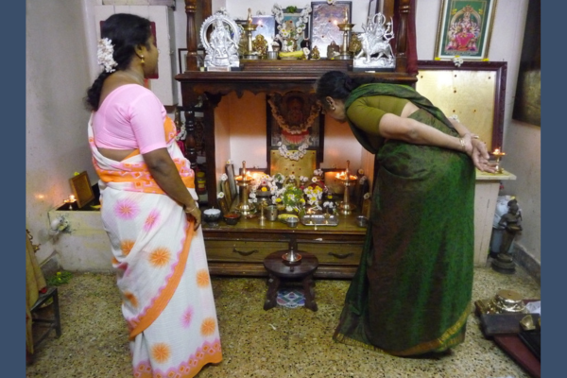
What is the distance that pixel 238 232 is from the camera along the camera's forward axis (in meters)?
2.85

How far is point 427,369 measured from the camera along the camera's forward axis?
6.77 feet

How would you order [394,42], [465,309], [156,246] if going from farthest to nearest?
1. [394,42]
2. [465,309]
3. [156,246]

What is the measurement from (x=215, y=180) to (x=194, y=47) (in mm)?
911

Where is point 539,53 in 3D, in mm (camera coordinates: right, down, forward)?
(1808, -959, 2900)

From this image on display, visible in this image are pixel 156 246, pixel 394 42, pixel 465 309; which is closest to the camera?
pixel 156 246

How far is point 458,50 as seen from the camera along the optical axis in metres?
3.17

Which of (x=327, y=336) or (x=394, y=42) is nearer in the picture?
(x=327, y=336)

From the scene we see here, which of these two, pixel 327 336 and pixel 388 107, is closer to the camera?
pixel 388 107

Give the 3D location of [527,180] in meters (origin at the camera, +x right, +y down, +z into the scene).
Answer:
(1.83, -0.06, 3.07)

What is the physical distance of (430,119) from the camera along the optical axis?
187 cm

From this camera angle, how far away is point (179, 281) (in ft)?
5.83

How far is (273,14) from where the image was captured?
3.02m

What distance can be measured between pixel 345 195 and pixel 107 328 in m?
1.86

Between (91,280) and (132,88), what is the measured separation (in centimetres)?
185

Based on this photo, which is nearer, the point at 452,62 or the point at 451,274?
the point at 451,274

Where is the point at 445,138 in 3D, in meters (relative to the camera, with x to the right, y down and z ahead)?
(0.70, -0.22, 1.78)

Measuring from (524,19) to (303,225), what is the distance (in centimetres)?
229

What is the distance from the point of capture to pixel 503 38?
10.4ft

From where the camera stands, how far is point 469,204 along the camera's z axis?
1.92m

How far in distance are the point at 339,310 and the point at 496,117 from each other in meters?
1.97

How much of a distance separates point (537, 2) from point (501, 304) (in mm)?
2160

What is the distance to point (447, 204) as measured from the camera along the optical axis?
1851 millimetres
